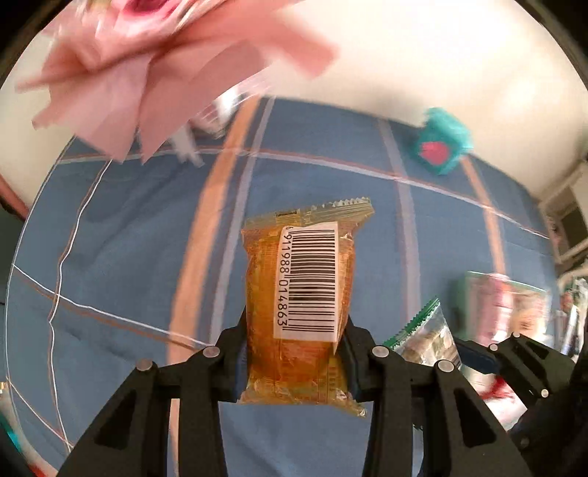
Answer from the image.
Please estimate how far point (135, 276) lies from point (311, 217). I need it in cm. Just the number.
17.3
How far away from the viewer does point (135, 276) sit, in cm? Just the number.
17.2
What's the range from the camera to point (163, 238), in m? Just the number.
0.189
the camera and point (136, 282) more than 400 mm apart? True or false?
False
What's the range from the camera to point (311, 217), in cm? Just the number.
10.7
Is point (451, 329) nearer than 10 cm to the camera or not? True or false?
False
